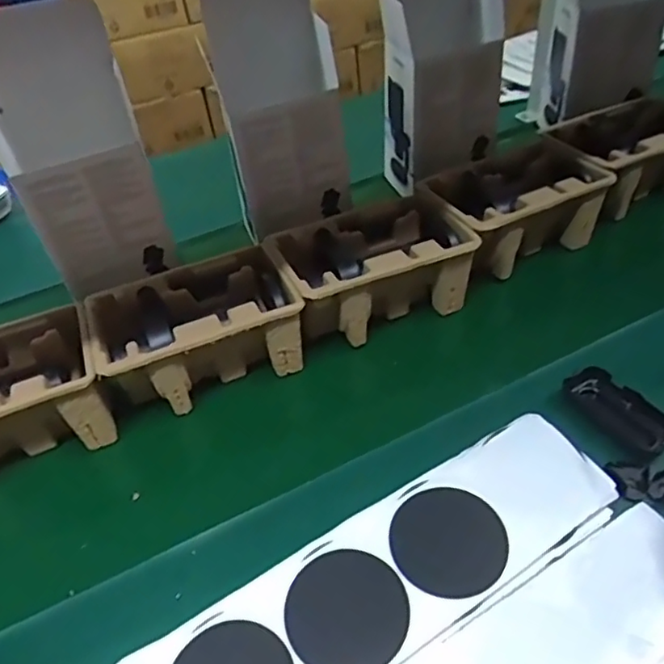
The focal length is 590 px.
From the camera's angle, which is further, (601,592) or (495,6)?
(495,6)

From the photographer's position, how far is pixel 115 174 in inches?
28.42

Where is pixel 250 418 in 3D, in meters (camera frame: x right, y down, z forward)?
(-0.105, 0.111, 0.761)

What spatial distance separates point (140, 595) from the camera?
52.4cm

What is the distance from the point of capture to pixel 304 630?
0.447 m

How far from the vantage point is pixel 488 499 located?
20.32 inches

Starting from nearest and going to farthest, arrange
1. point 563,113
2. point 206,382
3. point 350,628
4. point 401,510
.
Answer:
point 350,628, point 401,510, point 206,382, point 563,113

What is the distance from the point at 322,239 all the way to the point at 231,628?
443 mm

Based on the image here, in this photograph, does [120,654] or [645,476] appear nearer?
[120,654]

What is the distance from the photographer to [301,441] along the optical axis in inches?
31.12

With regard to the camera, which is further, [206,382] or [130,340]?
[206,382]

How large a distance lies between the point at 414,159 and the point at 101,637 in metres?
0.744

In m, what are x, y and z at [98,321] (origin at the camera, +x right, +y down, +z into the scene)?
(-0.258, -0.011, 0.654)

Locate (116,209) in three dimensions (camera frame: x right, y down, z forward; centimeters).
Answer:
(-26.9, -15.3, 74.0)

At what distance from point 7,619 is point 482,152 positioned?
931mm

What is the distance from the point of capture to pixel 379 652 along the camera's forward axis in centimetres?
43.7

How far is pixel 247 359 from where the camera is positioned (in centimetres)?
71.5

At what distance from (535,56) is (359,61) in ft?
3.115

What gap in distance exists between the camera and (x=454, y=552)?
0.479 m

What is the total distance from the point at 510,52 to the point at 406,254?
0.858 m

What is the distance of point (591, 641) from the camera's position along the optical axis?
0.452m

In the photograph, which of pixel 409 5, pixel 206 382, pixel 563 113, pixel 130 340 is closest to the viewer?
pixel 130 340

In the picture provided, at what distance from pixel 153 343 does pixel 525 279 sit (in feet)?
1.703
